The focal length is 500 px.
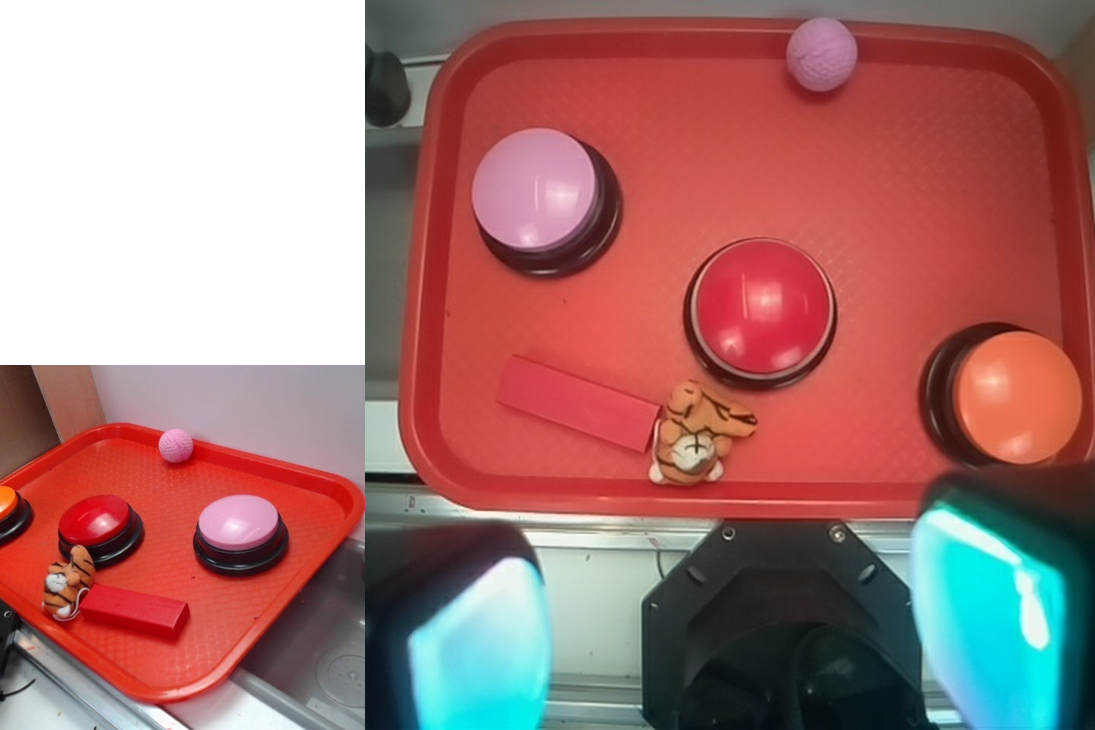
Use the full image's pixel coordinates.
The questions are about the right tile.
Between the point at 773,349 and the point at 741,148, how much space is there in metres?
0.135

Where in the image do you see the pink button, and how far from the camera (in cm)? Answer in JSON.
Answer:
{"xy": [536, 187], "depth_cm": 26.9}

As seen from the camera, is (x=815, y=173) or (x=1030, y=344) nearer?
(x=1030, y=344)

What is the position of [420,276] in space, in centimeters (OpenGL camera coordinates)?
(-17.9, 5.2, -28.4)

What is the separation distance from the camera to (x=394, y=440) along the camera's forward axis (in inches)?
11.70

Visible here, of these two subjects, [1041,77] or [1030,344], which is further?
[1041,77]

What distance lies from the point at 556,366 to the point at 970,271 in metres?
0.253

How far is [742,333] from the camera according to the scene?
10.19 inches

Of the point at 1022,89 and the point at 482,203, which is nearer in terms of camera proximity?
the point at 482,203

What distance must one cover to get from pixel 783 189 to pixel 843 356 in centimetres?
10.8

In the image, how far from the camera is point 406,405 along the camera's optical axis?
0.916 feet

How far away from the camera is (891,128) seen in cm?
30.8

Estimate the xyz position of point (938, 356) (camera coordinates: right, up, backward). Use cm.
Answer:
(11.7, 0.5, -27.8)

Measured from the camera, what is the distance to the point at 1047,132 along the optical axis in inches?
12.05

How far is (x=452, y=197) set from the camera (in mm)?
302

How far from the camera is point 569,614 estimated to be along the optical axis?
283mm

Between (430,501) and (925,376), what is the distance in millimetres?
300

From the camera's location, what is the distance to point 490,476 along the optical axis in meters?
0.286
